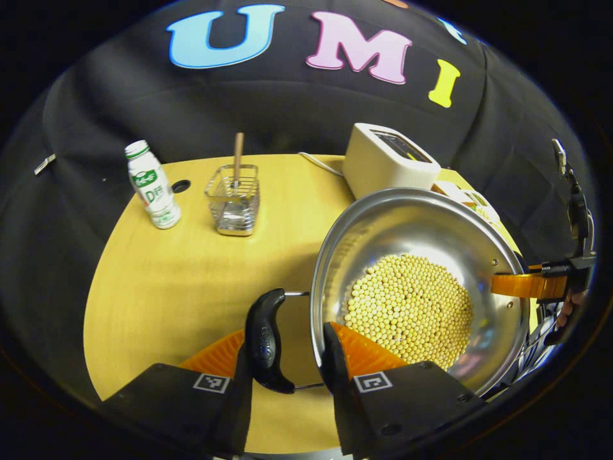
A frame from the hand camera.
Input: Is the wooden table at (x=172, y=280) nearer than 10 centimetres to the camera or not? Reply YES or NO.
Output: NO
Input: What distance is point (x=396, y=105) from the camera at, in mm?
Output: 560 millimetres
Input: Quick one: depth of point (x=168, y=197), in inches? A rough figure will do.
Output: 12 inches
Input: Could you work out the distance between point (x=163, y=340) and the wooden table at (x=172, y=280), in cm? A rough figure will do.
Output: 11 centimetres
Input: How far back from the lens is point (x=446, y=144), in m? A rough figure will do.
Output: 0.72 metres
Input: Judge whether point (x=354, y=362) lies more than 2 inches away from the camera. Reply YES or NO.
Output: YES
